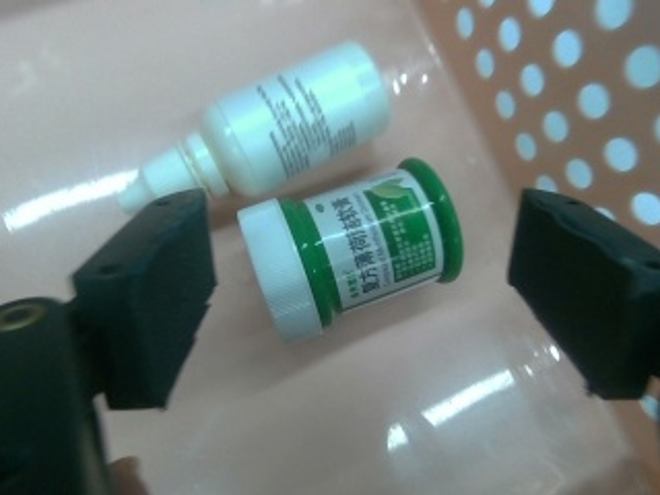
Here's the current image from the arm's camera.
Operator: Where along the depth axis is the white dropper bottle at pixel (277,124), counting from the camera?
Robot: 126 mm
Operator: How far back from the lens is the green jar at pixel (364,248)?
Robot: 118 mm
